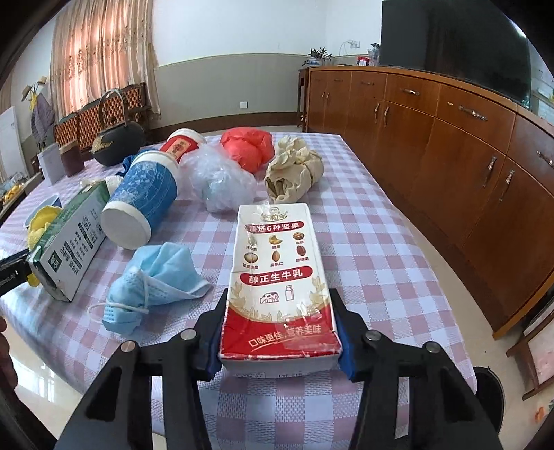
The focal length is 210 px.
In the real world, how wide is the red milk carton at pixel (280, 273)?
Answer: roughly 4.9cm
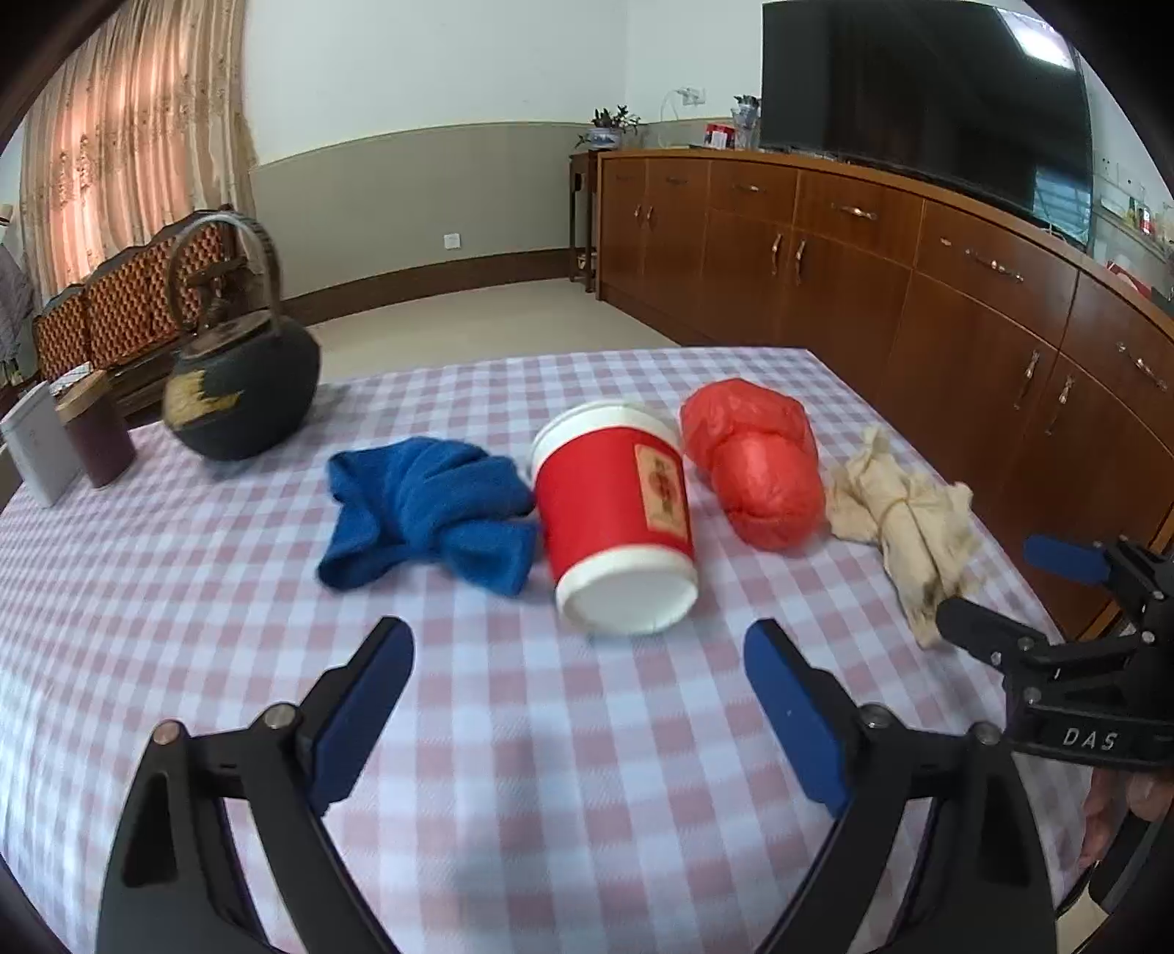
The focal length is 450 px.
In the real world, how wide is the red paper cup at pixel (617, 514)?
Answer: roughly 5.9cm
